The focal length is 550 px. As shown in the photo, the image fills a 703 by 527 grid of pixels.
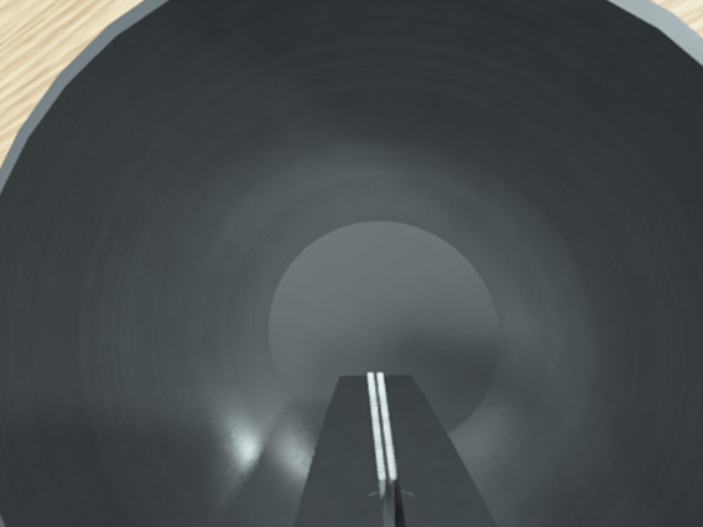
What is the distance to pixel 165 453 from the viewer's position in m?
0.165

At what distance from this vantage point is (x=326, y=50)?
133 mm

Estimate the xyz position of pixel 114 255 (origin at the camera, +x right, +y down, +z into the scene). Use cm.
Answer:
(-6.8, -0.2, 15.3)

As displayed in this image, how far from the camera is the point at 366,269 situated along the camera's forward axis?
0.568ft

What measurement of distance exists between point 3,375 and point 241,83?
0.095 metres

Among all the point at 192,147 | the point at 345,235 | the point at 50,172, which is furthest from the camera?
the point at 345,235

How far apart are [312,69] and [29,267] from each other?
0.288 feet

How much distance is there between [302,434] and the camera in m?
0.180

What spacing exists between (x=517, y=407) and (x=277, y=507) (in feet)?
0.263

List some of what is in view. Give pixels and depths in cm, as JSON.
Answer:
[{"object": "bowl", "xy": [422, 239], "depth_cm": 16.9}]

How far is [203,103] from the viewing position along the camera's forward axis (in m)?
0.140

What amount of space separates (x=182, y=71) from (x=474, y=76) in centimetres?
6.9

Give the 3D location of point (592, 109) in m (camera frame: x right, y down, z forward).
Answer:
(0.051, -0.033, 0.121)

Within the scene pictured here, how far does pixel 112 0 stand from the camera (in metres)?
0.187

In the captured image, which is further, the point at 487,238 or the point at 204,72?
the point at 487,238

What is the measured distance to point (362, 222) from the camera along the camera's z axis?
0.565ft

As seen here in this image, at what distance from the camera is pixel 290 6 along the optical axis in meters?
0.119

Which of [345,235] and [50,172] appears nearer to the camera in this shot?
[50,172]
